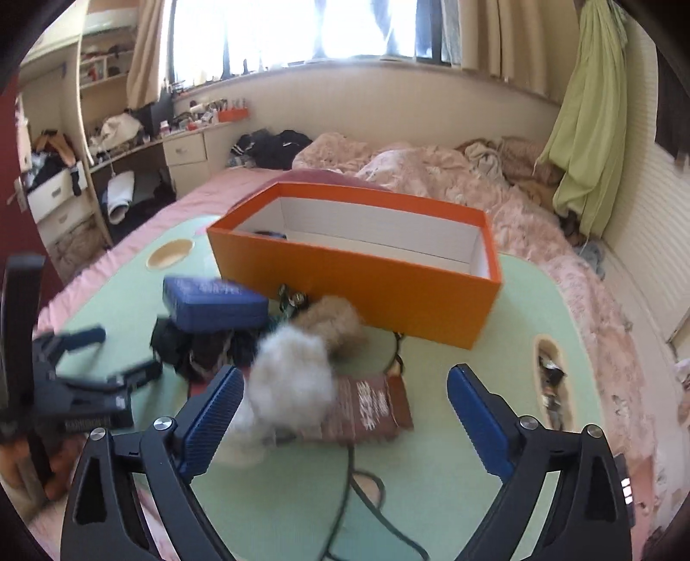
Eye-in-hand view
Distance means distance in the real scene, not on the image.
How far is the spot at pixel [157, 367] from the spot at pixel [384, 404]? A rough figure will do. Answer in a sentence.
My estimate is 0.2 m.
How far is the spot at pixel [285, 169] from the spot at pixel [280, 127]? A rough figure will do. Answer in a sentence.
My estimate is 0.4 m.
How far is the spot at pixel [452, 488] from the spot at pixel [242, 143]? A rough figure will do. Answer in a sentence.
My estimate is 1.7 m.
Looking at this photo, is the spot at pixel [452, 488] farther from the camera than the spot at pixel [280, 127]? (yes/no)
no
